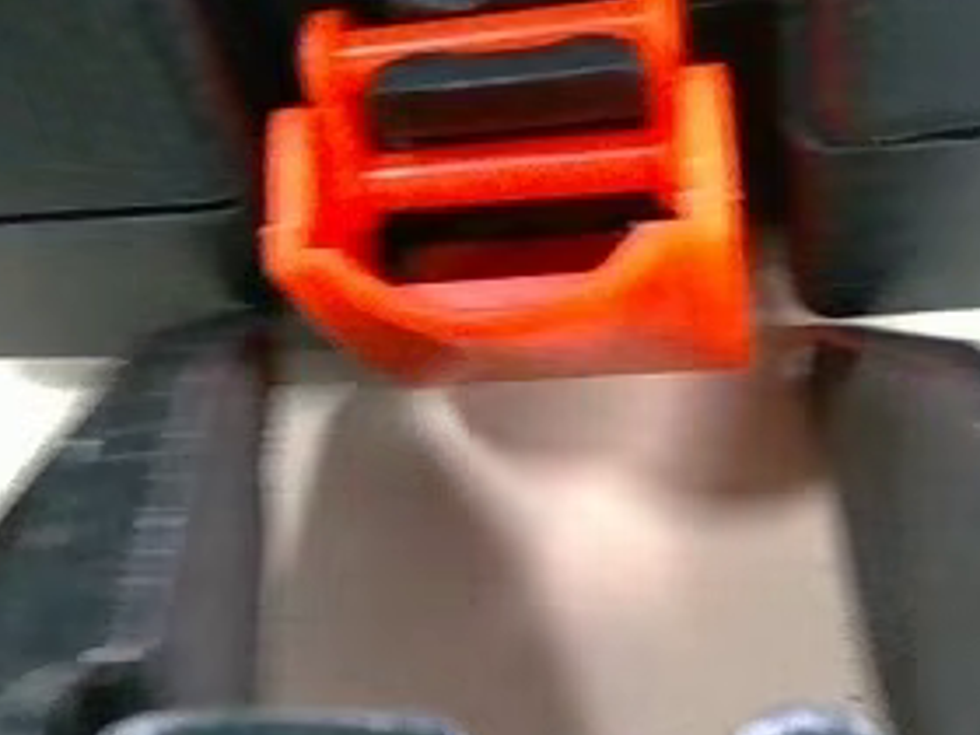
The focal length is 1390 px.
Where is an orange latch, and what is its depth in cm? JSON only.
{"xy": [519, 271], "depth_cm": 9.6}
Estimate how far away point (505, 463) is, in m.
0.111
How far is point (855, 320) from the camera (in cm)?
10.6
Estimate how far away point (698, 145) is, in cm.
7.9
